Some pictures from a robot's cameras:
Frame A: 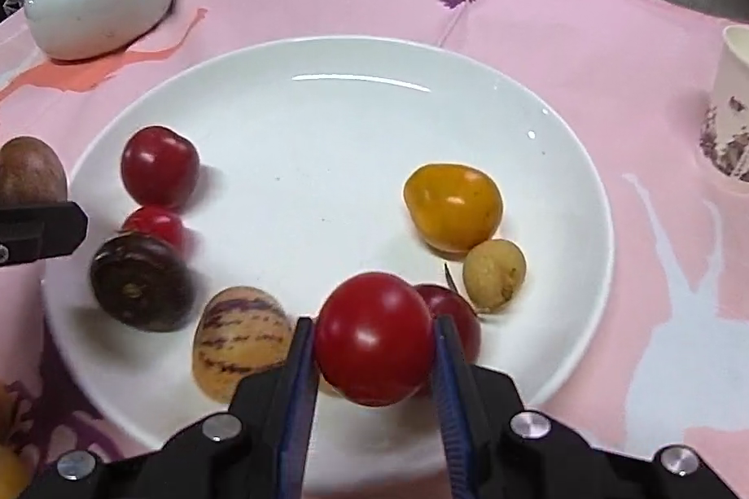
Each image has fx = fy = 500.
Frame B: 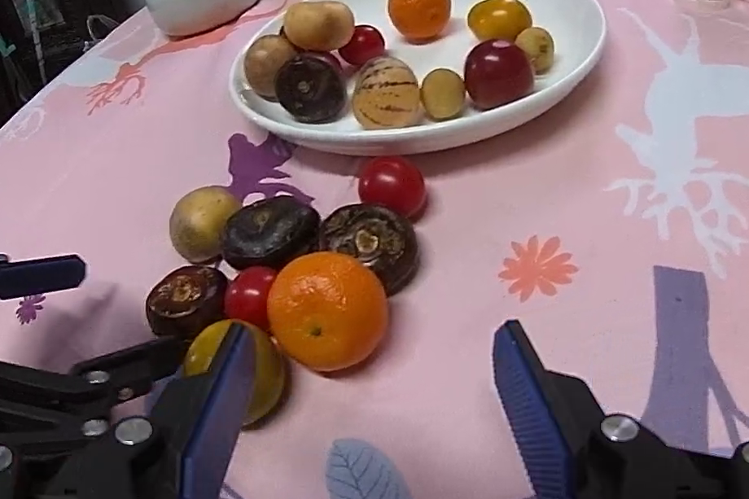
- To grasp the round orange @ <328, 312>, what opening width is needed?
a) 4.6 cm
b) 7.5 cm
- a) 4.6 cm
